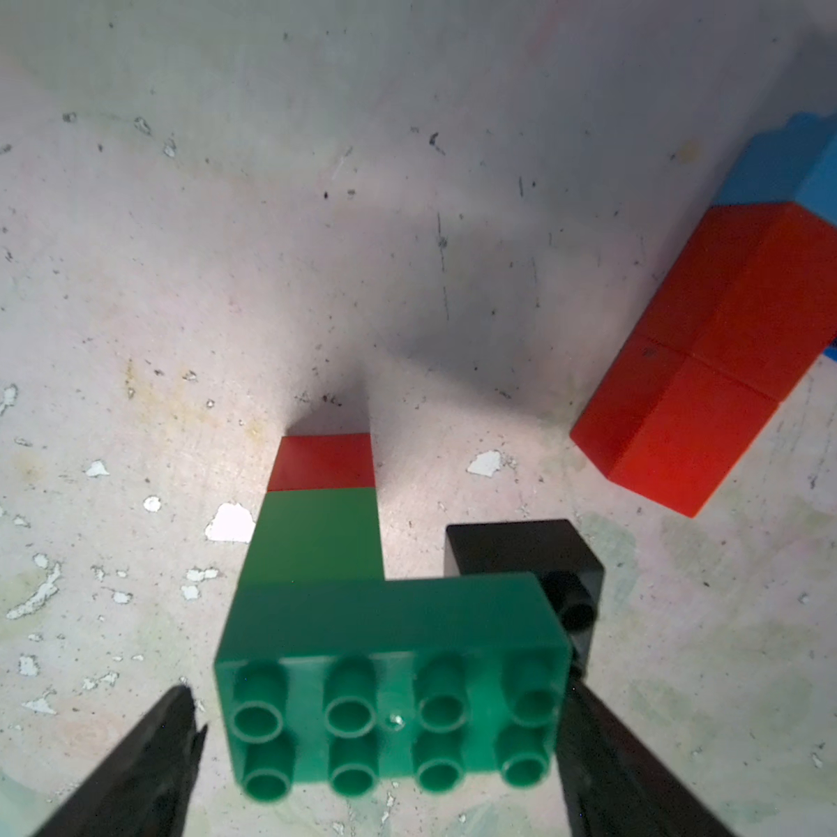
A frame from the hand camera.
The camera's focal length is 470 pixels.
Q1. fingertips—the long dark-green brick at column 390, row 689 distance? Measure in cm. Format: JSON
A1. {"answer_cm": 2.7}

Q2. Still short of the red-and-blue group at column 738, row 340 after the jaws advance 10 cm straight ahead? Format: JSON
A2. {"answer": false}

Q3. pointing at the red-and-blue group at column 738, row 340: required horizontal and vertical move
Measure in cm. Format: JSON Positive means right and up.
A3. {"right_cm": 10.0, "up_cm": 5.2}

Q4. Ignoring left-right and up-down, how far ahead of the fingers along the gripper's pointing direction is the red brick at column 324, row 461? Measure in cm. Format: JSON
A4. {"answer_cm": 7.1}

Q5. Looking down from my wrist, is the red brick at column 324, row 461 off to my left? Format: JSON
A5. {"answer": true}

